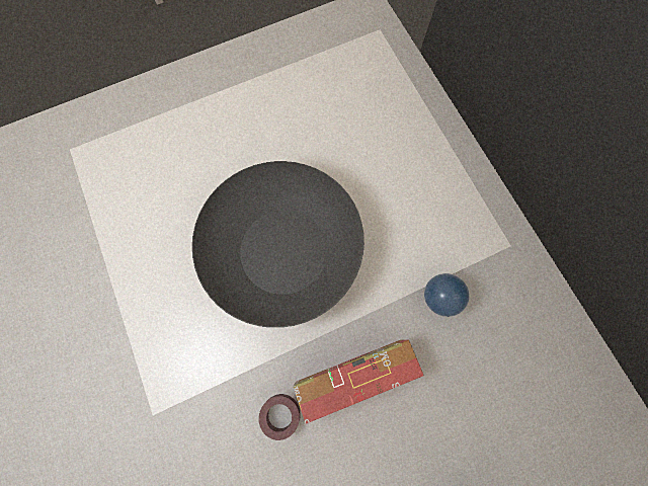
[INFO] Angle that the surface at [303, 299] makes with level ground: 38°
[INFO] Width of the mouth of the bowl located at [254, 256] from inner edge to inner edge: 216 mm
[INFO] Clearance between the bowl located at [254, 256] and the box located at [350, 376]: 65 mm
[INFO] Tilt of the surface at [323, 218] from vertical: 52°
